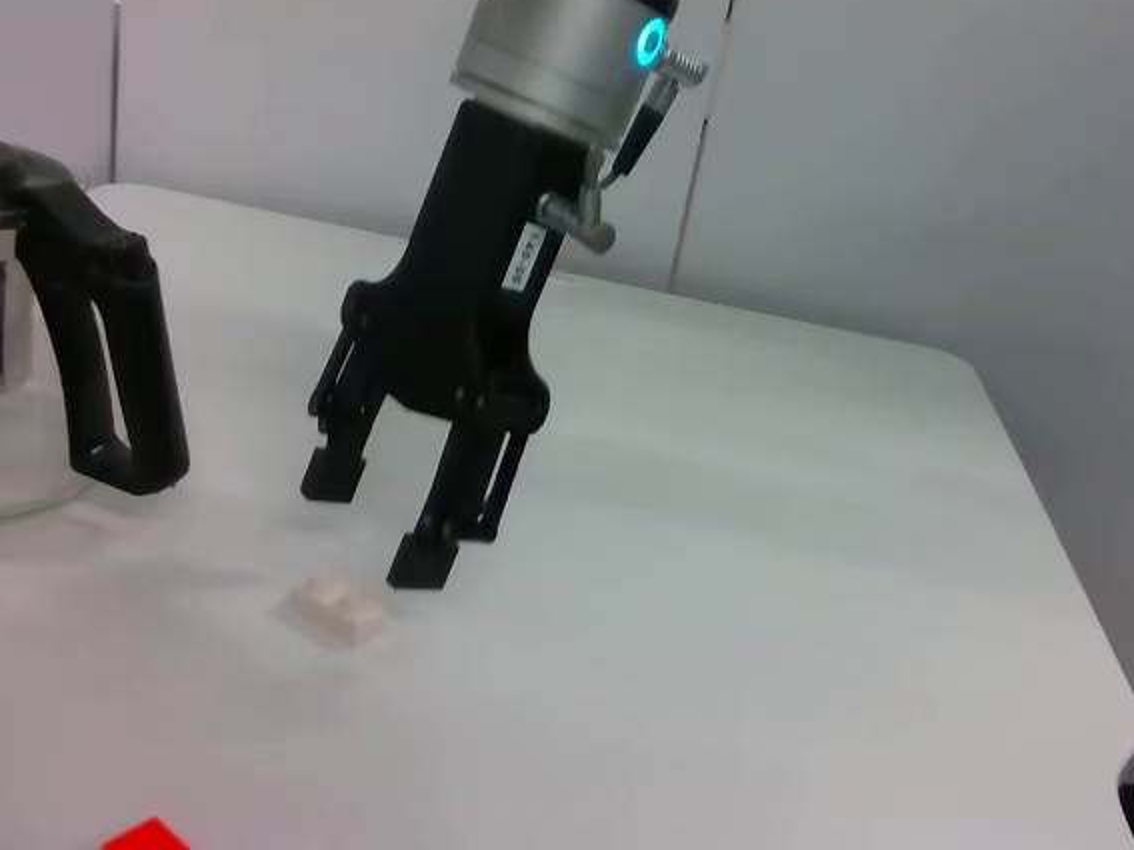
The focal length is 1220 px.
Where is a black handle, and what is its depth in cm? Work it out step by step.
Pixel: (83, 261)
Endpoints: (66, 183), (147, 493)
Apparent span = sqrt((147 - 66)^2 + (493 - 183)^2) = 320 px
True span: about 11.0 cm
Distance = focal length * true span / apparent span = 1220 * 11.0 / 320 = 41.9 cm
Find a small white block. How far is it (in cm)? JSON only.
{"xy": [327, 601], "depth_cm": 42.9}
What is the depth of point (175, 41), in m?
0.808
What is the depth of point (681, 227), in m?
0.829
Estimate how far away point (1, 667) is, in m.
0.372
